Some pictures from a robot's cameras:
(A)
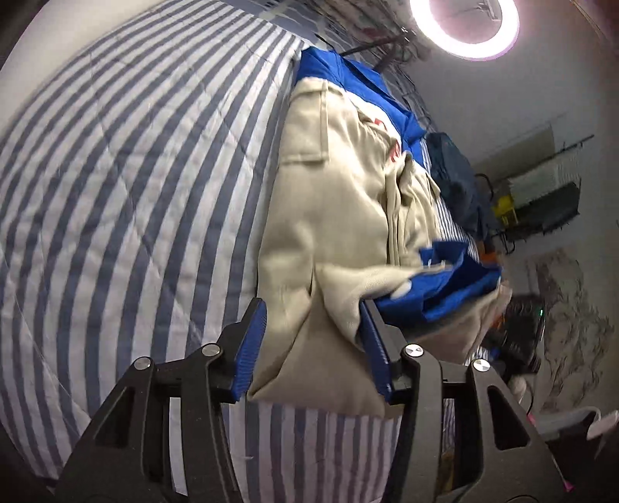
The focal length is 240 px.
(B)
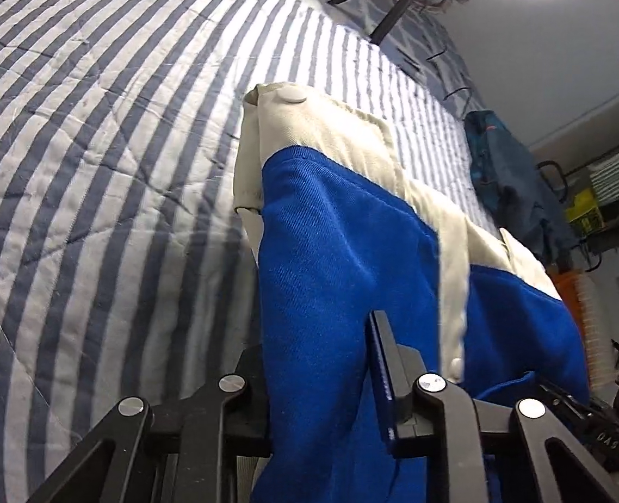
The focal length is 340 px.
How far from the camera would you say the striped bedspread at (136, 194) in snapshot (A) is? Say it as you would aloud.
One hundred twenty-four millimetres
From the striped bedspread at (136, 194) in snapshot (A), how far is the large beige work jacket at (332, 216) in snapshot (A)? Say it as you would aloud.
One hundred forty-seven millimetres
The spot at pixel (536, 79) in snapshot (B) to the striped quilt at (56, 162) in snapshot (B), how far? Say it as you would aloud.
Two thousand two hundred twenty-three millimetres
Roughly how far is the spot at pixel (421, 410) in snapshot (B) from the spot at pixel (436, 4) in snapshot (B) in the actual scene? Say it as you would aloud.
One thousand one hundred eighty-two millimetres
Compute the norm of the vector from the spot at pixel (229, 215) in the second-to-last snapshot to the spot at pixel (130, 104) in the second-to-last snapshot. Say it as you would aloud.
One hundred thirty-six millimetres
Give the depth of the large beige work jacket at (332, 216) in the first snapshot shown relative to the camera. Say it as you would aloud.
One hundred eighty-seven millimetres
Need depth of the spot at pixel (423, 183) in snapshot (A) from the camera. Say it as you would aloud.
Three hundred sixty-two millimetres
